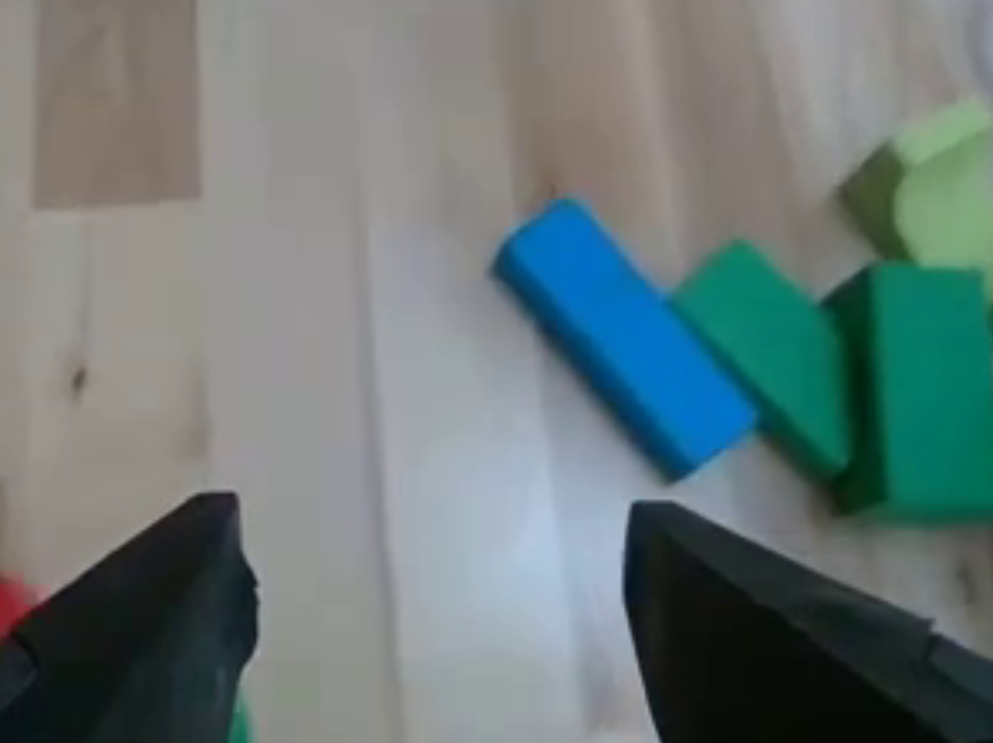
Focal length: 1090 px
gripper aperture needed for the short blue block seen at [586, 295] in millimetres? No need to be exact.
27 millimetres
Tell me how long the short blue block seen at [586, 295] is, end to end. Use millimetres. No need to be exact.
75 millimetres
